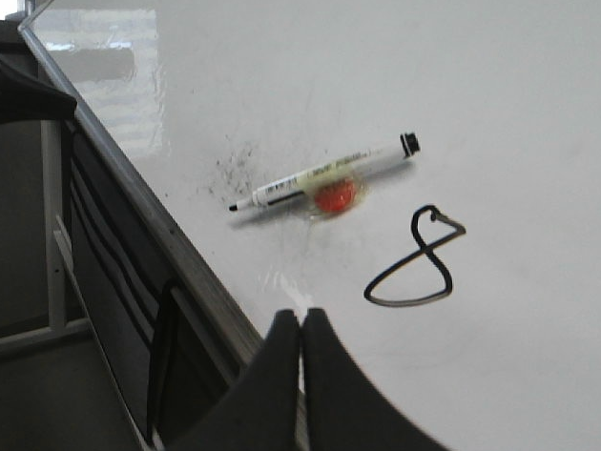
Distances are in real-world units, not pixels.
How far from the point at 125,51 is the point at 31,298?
0.803 m

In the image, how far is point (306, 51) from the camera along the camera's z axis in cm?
40.2

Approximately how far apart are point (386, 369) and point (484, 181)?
0.120m

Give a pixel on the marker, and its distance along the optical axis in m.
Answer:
(328,172), 0.303 m

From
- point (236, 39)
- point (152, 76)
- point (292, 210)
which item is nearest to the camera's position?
point (292, 210)

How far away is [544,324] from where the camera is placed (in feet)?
0.734

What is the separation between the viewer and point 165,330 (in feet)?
1.702

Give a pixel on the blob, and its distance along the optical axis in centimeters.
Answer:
[335, 196], 30.9 centimeters

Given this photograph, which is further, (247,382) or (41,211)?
(41,211)

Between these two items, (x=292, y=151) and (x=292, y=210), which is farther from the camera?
(x=292, y=151)

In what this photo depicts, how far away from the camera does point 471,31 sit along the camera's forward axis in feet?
1.051

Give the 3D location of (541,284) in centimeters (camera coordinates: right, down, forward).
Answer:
(11.9, 2.9, 23.2)

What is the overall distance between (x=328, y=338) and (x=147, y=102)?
0.456 metres

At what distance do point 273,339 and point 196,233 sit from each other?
0.922ft

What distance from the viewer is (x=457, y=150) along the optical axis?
0.288 meters

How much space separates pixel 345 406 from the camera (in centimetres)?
7.2

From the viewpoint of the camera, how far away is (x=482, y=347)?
0.763 feet

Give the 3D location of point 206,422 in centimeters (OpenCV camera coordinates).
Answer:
(-1.4, 2.9, 7.0)

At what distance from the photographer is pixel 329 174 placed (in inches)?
11.92
